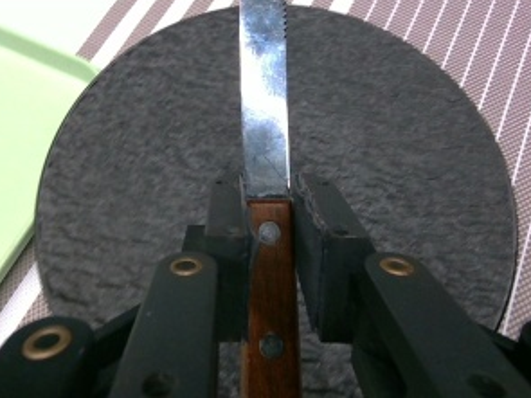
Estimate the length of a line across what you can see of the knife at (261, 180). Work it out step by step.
Real span ~ 1.1 cm
Endpoints: (244, 181), (289, 180)
Span in pixels = sqrt((289 - 244)**2 + (181 - 180)**2) = 45 px
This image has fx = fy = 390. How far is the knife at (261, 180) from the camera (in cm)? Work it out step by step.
Depth = focal length * real span / span in pixels = 390 * 1.1 / 45 = 9.5 cm
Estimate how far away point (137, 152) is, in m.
0.19
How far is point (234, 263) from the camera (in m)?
0.07
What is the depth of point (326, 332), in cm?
7.5
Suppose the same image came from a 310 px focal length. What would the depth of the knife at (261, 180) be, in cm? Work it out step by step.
Depth = focal length * real span / span in pixels = 310 * 1.1 / 45 = 7.6 cm
